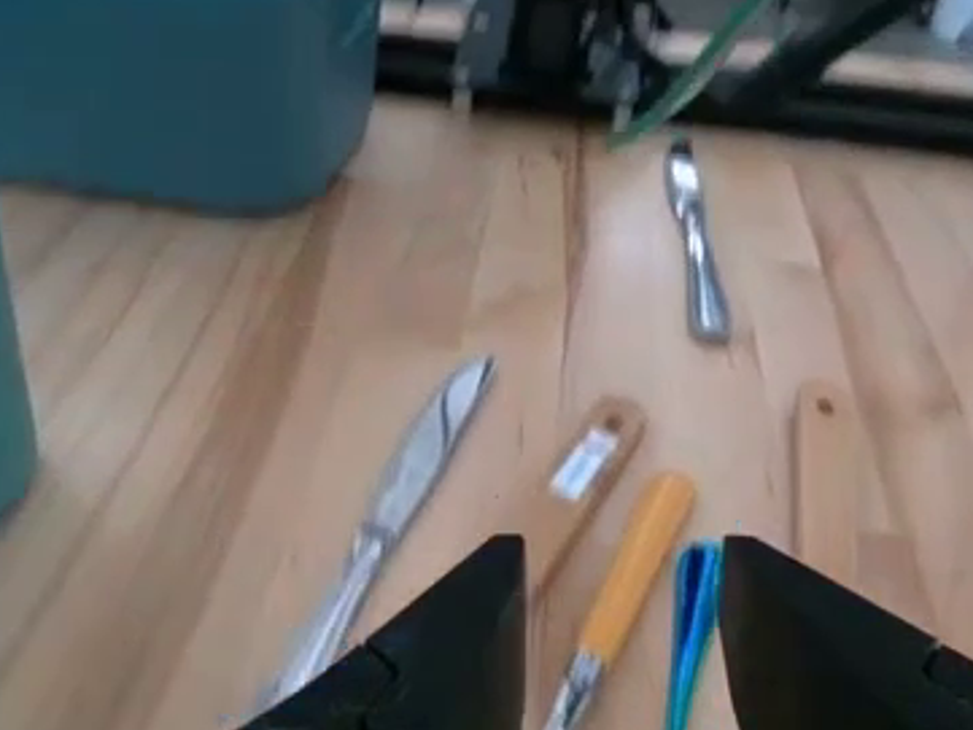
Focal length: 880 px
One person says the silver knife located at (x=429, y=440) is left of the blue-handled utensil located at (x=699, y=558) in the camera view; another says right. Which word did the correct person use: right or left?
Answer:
left
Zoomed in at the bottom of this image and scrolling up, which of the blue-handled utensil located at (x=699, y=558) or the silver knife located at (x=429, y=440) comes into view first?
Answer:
the blue-handled utensil
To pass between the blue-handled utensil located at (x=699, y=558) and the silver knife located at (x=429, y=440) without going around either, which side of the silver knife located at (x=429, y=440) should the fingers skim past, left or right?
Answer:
right
